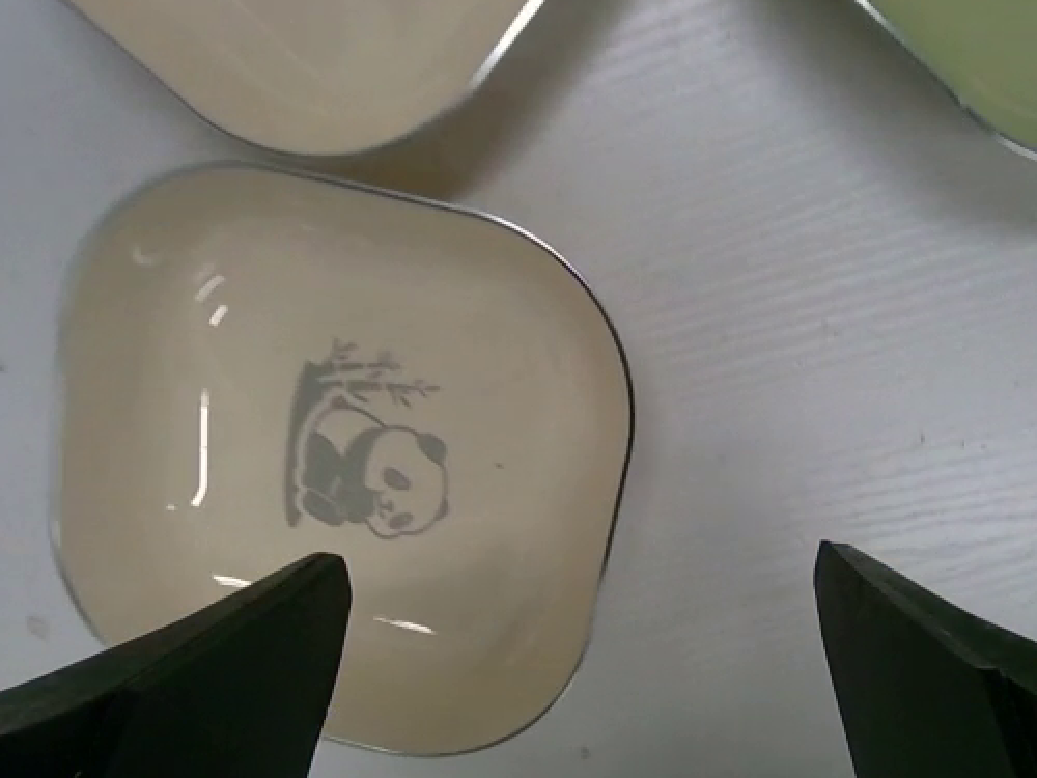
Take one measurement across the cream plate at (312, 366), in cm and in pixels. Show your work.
True span ≈ 16.5 cm
Opposite edges: (64, 399), (613, 521)
Span in the image = sqrt((613 - 64)^2 + (521 - 399)^2) = 562 px
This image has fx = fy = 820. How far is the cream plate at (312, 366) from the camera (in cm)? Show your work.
Depth = focal length * true span / span in the image = 820 * 16.5 / 562 = 24.1 cm
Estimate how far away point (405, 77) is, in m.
0.21
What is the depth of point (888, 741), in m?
0.11
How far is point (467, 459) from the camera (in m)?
0.23
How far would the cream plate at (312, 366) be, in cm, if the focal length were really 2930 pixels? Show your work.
Depth = focal length * true span / span in the image = 2930 * 16.5 / 562 = 86.0 cm
